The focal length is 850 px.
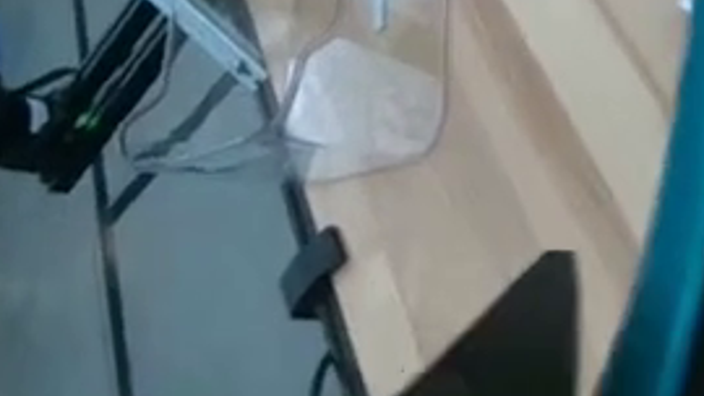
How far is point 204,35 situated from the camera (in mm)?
624

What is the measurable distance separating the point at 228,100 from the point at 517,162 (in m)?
0.29

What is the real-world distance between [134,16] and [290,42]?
194mm

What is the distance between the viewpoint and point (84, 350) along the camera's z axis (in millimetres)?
2741

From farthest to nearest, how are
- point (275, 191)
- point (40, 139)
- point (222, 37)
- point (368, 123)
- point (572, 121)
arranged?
1. point (40, 139)
2. point (222, 37)
3. point (275, 191)
4. point (368, 123)
5. point (572, 121)

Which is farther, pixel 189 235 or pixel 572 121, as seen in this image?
pixel 189 235

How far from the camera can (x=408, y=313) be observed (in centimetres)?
46.6

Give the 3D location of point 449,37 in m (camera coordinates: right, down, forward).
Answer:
(0.056, -0.092, 0.476)

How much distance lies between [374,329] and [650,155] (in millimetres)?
195

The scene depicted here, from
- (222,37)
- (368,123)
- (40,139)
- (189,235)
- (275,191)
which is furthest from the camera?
(189,235)

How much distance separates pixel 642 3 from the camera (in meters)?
0.38

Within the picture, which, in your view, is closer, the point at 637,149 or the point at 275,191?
the point at 637,149

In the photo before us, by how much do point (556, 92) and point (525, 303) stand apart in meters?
0.34

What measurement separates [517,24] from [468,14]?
0.04 m

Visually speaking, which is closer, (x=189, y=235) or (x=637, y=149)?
(x=637, y=149)

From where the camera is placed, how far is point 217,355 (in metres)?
2.16

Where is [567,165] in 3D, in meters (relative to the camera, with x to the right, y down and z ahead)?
(0.104, -0.015, 0.396)

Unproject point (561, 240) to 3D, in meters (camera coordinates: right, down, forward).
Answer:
(0.100, 0.021, 0.392)

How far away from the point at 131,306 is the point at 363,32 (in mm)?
2149

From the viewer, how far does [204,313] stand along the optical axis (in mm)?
2241

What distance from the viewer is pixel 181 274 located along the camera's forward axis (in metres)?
2.37

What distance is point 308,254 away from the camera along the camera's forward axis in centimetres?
52.8

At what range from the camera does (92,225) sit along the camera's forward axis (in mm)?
2867
